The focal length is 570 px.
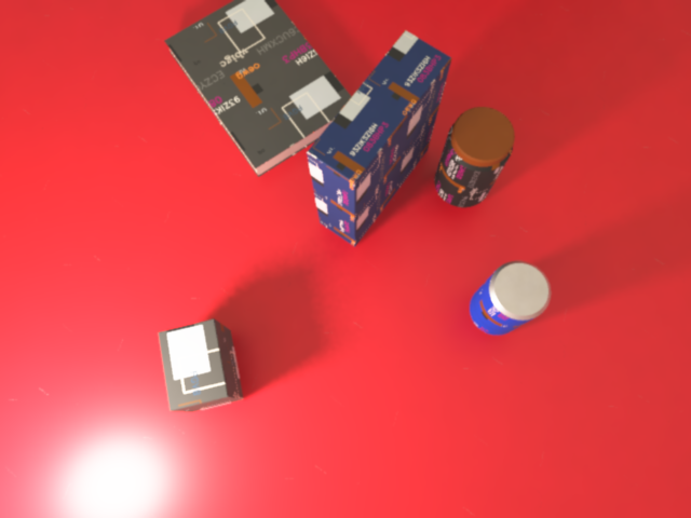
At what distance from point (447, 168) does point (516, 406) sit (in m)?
0.302

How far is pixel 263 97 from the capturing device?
78.8 cm

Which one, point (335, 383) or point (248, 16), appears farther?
point (248, 16)

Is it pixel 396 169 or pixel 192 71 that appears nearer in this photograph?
pixel 396 169

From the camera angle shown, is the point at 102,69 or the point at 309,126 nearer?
the point at 309,126

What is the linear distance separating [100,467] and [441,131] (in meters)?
0.619

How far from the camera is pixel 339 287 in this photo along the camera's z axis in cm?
74.2

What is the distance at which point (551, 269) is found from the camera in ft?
2.438

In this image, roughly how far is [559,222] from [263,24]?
0.501 meters

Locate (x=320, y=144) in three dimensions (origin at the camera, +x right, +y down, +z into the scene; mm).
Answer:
(-25, -114, 565)

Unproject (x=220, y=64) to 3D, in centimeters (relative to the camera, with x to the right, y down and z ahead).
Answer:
(-17.6, -27.5, 80.4)

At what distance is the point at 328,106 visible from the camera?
30.82 inches

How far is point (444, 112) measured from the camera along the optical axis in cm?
80.8

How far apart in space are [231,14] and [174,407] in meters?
0.557

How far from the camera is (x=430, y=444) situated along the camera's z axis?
687mm

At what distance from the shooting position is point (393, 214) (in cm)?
76.8

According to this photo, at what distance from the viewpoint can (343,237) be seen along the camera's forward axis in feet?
2.466
